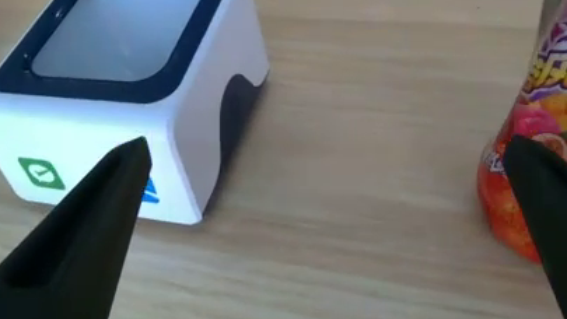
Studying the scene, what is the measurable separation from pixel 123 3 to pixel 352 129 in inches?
4.66

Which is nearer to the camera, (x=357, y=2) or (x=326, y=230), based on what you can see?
(x=326, y=230)

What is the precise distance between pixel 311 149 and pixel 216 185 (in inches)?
1.73

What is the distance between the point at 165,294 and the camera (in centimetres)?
16.9

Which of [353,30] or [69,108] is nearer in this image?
[69,108]

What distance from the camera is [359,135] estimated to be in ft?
0.658

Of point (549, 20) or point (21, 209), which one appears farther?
point (21, 209)

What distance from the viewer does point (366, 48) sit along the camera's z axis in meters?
0.241

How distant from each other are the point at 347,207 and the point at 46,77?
0.128 metres

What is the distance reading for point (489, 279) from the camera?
149 millimetres

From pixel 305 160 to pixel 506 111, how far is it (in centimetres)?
9.0

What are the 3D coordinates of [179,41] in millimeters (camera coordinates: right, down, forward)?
(-41, -47, 186)

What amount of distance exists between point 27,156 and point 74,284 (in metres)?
0.126

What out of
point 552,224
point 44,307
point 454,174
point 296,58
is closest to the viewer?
point 44,307

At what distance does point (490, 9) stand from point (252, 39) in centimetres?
13.3

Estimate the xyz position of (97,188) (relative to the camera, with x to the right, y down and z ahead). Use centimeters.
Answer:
(-3.9, 0.6, 9.8)

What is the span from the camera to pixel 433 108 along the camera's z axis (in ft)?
0.665

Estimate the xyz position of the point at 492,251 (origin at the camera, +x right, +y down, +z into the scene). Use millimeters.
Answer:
(73, 32, 155)

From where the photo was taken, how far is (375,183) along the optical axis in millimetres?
181

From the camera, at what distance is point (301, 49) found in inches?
9.80

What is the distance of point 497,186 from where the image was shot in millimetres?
160

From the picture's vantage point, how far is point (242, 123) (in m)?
0.216

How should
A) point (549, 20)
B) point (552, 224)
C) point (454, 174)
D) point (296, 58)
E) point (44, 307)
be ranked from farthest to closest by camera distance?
1. point (296, 58)
2. point (454, 174)
3. point (549, 20)
4. point (552, 224)
5. point (44, 307)
